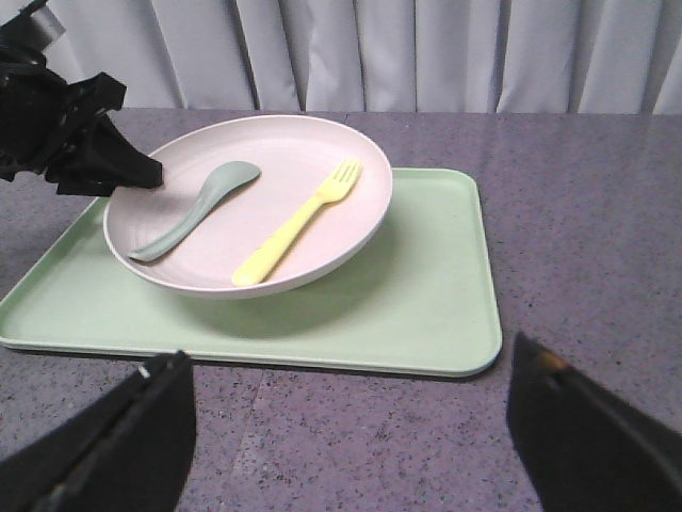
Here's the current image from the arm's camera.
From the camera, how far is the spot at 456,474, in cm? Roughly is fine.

30 centimetres

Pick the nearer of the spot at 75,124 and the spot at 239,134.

the spot at 75,124

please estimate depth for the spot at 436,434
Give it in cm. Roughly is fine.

32 centimetres

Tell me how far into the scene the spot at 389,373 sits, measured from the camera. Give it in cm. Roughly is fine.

35 centimetres

